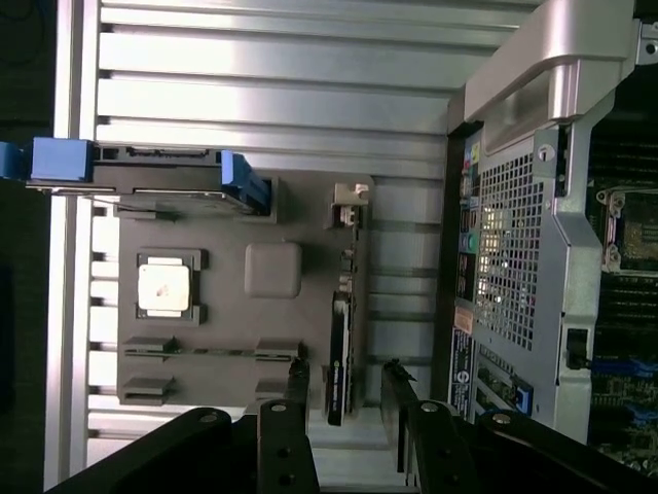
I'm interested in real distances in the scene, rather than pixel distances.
The direct distance between the spot at column 353, row 110 and the spot at column 391, row 315 works out to 0.185 meters.
The spot at column 370, row 252 sits 0.360 meters from the camera.
The nearer to the camera, of the spot at column 587, row 410 and the spot at column 353, row 110, is the spot at column 587, row 410.
